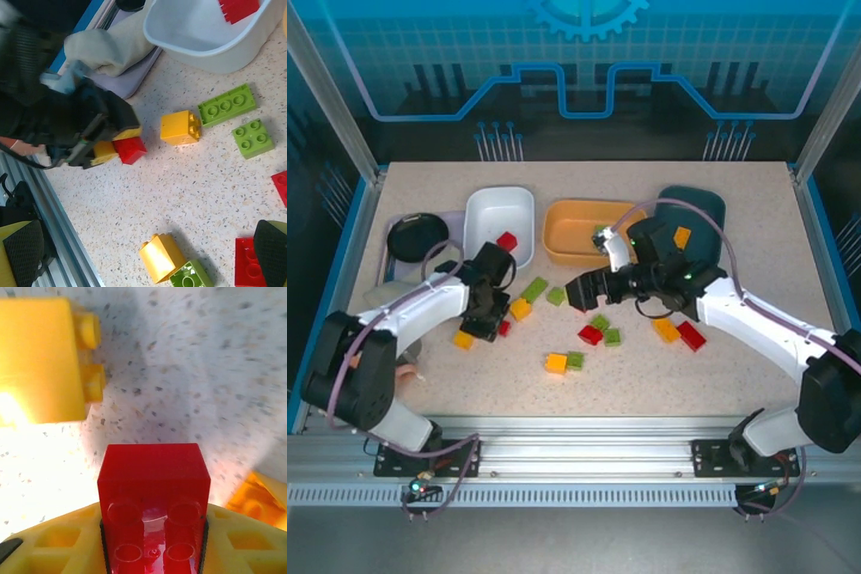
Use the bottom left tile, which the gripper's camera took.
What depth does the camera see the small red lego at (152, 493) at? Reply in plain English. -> Along the camera's viewing axis, the small red lego at (152, 493) is 68 millimetres out.
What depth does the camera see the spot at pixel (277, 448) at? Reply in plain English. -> Along the camera's viewing axis, the spot at pixel (277, 448) is 117 millimetres out.
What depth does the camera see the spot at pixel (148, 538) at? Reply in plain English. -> Along the camera's viewing axis, the spot at pixel (148, 538) is 75 millimetres out.
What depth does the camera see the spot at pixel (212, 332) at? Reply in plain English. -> Along the camera's viewing axis, the spot at pixel (212, 332) is 91 millimetres out.
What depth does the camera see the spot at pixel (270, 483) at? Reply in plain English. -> Along the camera's viewing axis, the spot at pixel (270, 483) is 115 millimetres out.
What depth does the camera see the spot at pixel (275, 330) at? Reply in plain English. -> Along the camera's viewing axis, the spot at pixel (275, 330) is 93 millimetres out.
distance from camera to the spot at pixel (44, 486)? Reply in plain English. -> The depth at the spot at pixel (44, 486) is 112 millimetres.
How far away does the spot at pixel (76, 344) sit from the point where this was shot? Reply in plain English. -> Along the camera's viewing axis, the spot at pixel (76, 344) is 59 millimetres out.
